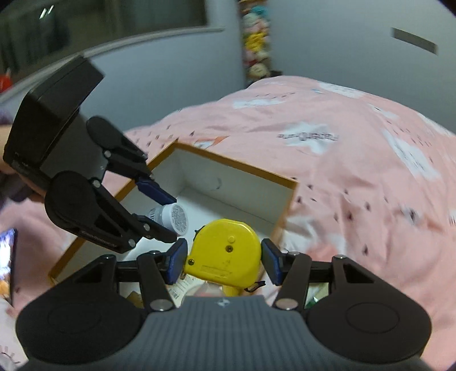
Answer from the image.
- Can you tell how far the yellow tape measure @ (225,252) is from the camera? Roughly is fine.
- ~5 in
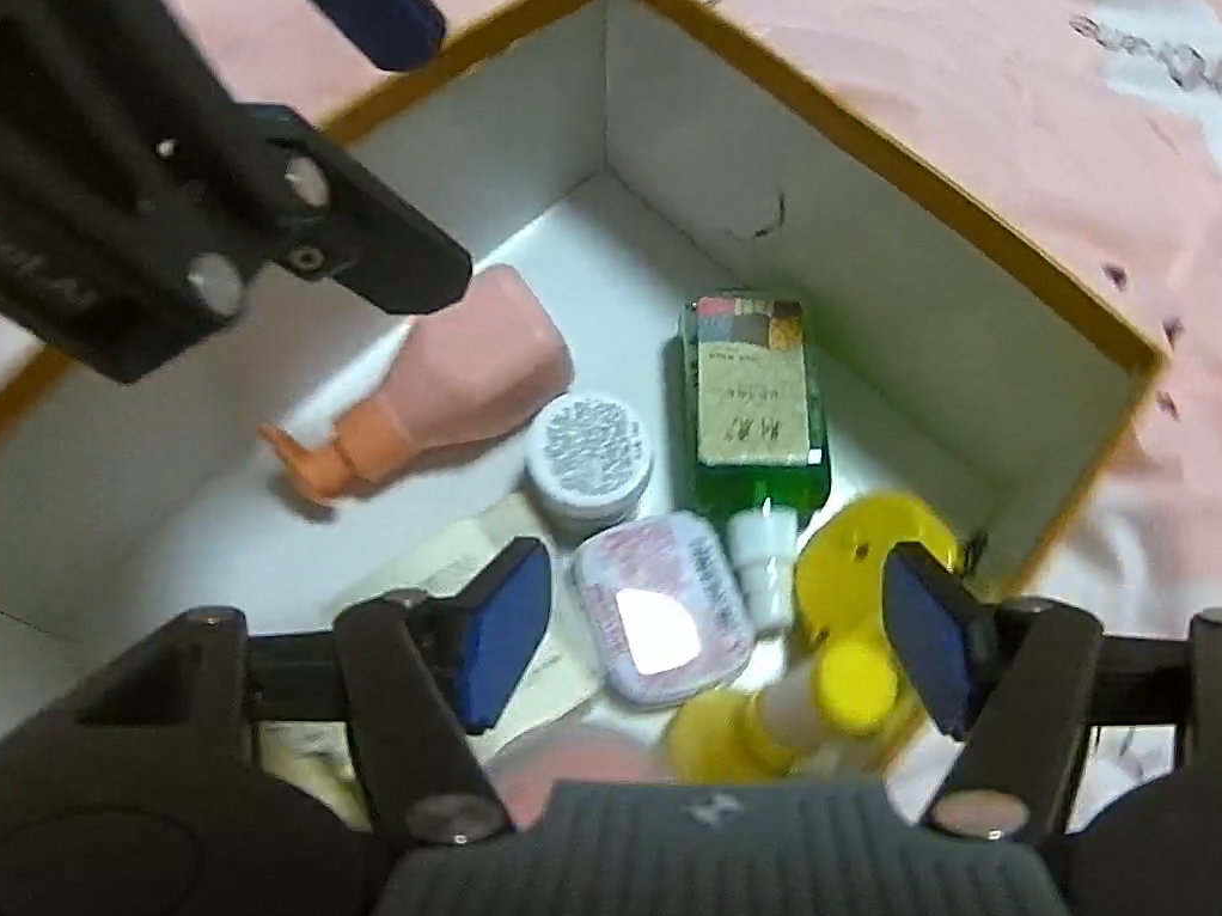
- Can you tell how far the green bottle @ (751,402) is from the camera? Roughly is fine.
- ~12 in
